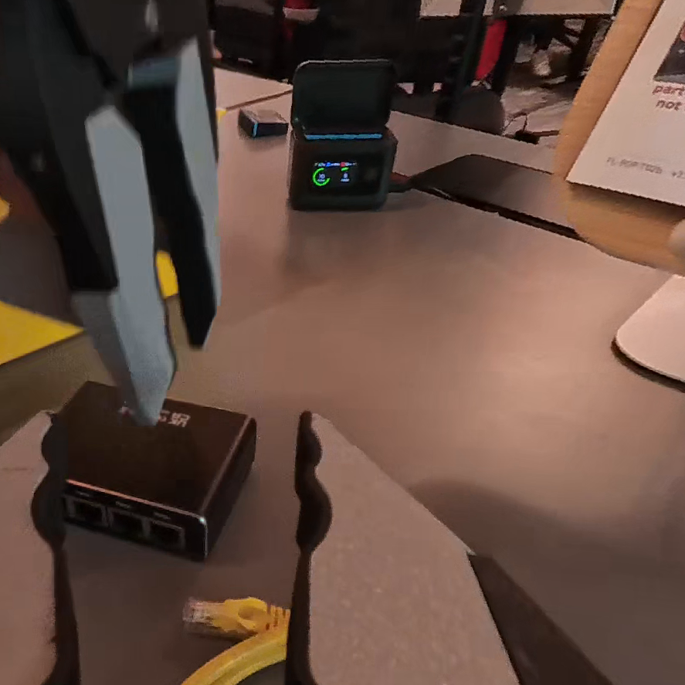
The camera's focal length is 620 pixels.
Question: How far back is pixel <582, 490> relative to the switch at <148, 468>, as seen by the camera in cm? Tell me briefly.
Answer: Roughly 6.6 cm.

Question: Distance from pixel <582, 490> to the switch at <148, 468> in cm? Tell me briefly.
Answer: 18.7 cm

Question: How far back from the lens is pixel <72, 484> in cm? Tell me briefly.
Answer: Pixel <72, 484> sits about 21.6 cm away.

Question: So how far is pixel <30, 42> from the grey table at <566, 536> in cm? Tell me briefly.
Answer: Somewhere around 24.8 cm.

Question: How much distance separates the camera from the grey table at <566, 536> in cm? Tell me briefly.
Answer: Approximately 26.8 cm.

